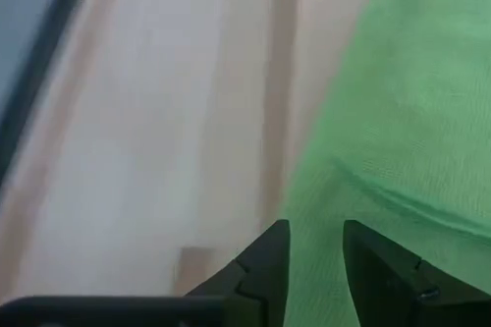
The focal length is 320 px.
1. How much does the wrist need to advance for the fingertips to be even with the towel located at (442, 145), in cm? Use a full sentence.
Depth-wise, along the approach, the towel located at (442, 145) lies in front of the fingers by 4.8 cm.
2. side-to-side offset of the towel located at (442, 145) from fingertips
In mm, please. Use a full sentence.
For the fingers to line up with the towel located at (442, 145), the hand should shift 62 mm right.
